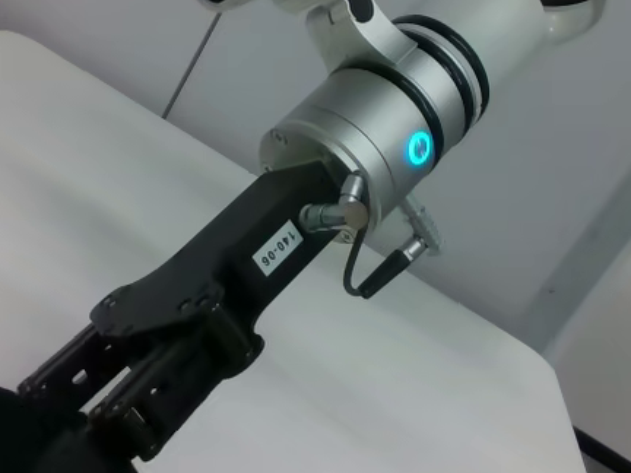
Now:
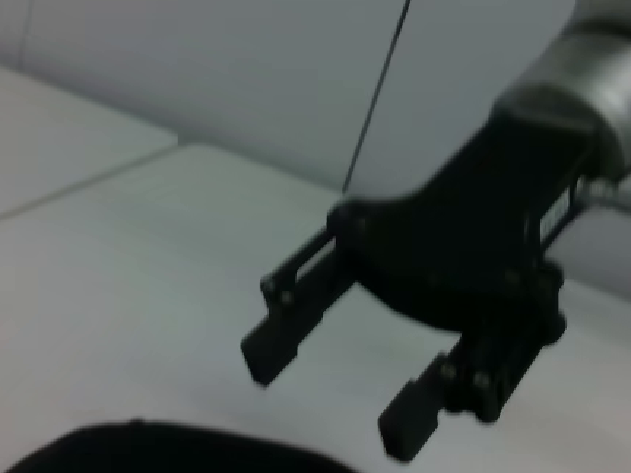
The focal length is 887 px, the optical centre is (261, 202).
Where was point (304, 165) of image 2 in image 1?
[127, 82]
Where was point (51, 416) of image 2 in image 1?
out of view
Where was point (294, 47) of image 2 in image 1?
out of view
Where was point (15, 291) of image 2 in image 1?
out of view
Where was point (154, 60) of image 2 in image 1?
out of view
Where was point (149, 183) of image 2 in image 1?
out of view
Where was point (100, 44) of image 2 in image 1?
out of view
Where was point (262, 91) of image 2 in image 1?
out of view
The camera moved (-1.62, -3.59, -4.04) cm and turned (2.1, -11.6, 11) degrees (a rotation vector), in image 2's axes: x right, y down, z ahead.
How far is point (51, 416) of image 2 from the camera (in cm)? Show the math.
Same point in image 1: out of view, so can't triangulate
Depth by eye ≈ 44.3 cm
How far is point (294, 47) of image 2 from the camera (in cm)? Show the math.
Same point in image 1: out of view, so can't triangulate
Depth by eye ≈ 89.2 cm
